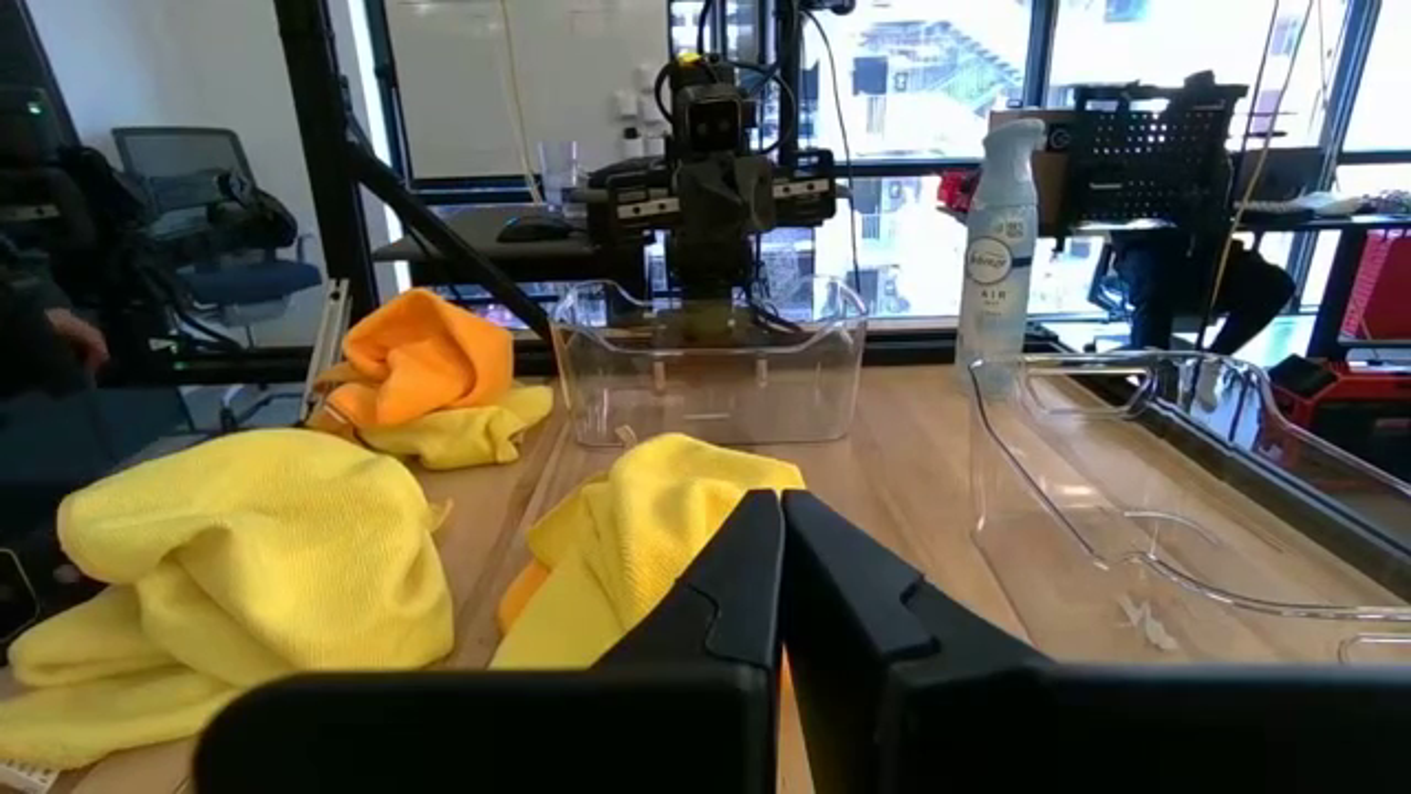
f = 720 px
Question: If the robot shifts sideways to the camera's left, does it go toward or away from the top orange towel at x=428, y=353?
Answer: toward

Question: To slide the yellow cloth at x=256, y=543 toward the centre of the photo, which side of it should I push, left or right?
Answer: left

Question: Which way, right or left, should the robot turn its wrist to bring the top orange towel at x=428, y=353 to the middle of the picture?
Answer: left

